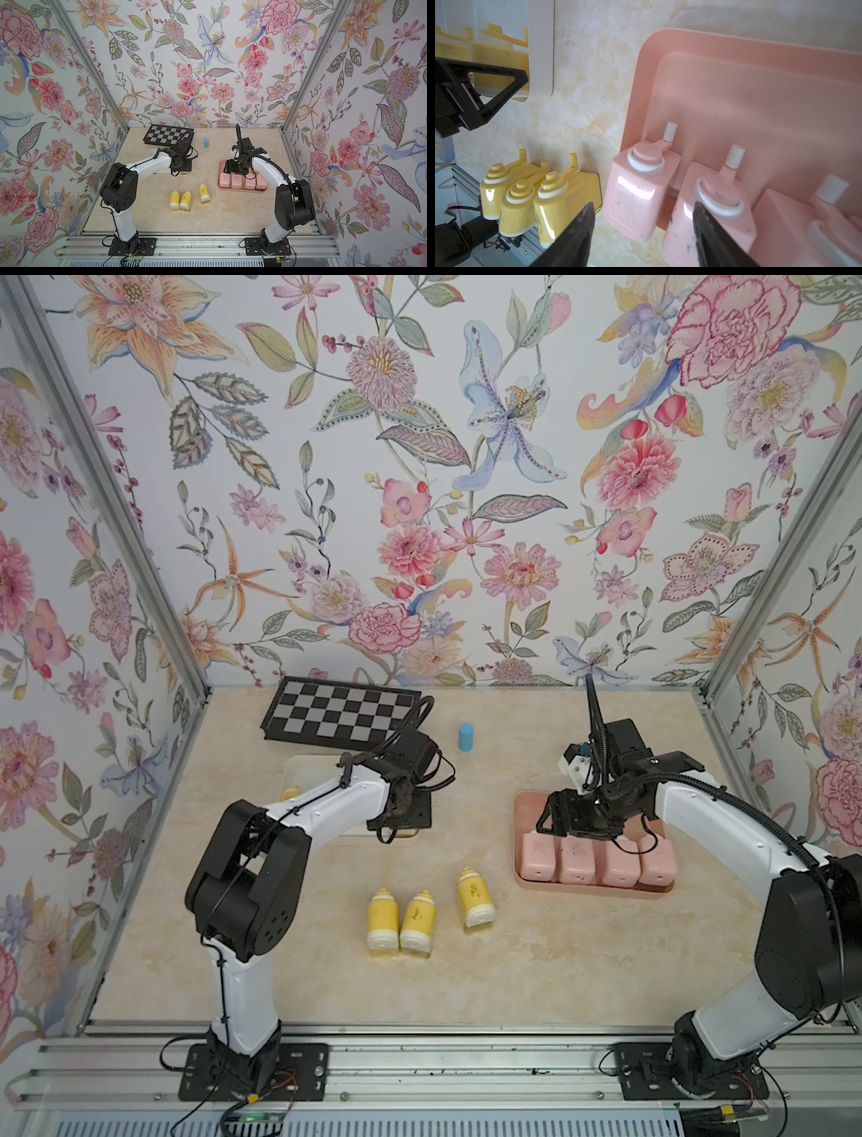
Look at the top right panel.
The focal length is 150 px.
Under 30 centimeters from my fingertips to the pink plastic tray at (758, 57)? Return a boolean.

true

